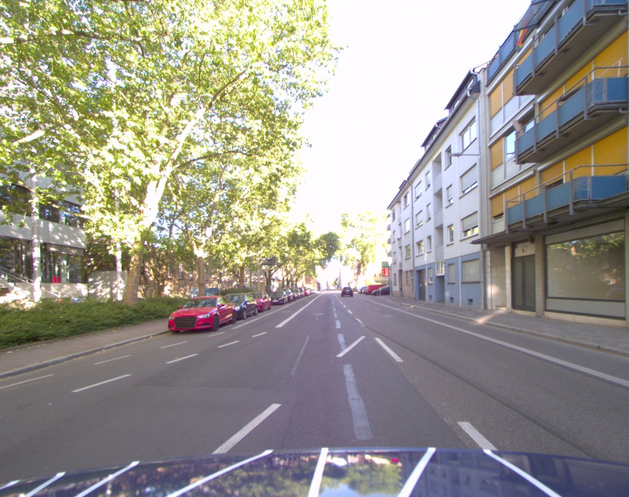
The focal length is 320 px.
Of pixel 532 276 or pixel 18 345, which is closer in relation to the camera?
pixel 18 345

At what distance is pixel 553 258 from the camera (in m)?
12.4

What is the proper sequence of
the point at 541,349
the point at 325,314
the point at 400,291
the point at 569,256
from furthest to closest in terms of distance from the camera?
the point at 400,291 > the point at 325,314 > the point at 569,256 > the point at 541,349

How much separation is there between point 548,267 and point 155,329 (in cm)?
1658

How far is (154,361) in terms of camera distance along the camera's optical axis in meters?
7.81

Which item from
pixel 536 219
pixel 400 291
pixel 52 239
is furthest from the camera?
pixel 400 291

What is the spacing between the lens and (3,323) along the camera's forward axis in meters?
9.14

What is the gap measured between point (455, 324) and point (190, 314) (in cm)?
1108

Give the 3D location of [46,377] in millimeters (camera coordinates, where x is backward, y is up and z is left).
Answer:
(-6804, -2835, 5845)

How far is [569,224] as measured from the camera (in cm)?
1086

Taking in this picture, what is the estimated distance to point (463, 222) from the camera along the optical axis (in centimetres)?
2060

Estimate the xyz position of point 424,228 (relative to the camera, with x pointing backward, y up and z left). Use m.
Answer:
(-29.20, 1.72, -10.17)

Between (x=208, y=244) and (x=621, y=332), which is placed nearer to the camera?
(x=621, y=332)

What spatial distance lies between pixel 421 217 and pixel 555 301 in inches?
758

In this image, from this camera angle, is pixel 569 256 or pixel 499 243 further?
pixel 499 243

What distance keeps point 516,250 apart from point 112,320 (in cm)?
1795

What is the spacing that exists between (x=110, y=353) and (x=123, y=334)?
10.3 feet

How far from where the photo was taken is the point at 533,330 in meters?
10.2

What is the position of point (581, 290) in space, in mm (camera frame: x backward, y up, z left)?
(-12246, -1734, -10831)

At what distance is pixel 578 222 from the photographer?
417 inches

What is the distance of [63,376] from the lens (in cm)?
686

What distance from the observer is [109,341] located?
1098 centimetres

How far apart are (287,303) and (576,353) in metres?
28.6
